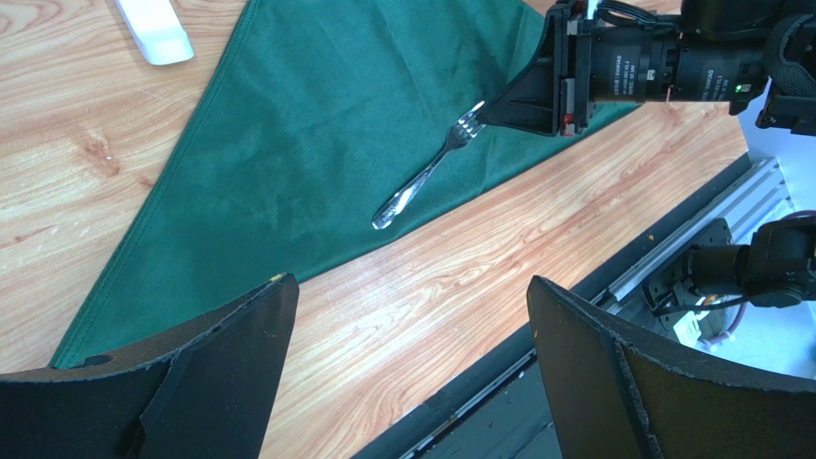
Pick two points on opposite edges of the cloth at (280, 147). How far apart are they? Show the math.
Physical size ≈ 20.3 cm
Edge pixels: (236, 26), (326, 270)
Size in the image = √((326 − 236)² + (270 − 26)²) = 260 px
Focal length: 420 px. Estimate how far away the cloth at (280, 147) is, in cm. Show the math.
Distance = focal length × physical size / size in the image = 420 × 20.3 / 260 = 32.8 cm
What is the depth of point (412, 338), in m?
0.365
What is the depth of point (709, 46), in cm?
27.3
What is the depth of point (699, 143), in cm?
58.5
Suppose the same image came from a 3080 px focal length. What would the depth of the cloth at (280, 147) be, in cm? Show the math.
Distance = focal length × physical size / size in the image = 3080 × 20.3 / 260 = 240.5 cm
